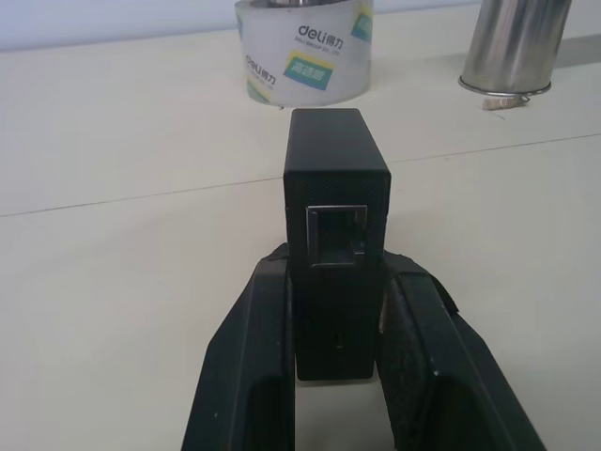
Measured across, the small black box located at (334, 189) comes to 0.020 m.
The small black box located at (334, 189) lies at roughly 0.072 m from the camera.
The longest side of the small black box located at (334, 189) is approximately 0.073 m.
